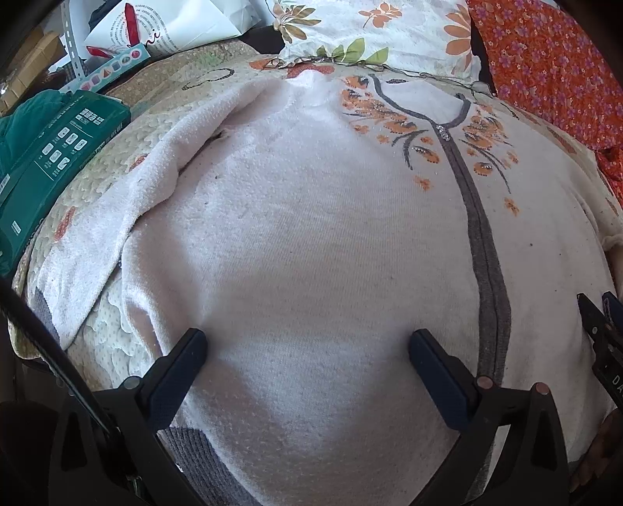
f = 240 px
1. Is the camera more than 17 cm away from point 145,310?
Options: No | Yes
No
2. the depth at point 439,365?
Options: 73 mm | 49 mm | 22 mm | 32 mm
73 mm
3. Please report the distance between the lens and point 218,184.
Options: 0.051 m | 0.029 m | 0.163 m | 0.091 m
0.163 m
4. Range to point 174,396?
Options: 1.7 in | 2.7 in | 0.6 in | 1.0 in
2.7 in
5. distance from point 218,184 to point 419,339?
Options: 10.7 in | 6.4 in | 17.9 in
6.4 in
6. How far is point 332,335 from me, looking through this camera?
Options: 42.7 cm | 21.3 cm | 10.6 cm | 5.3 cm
10.6 cm
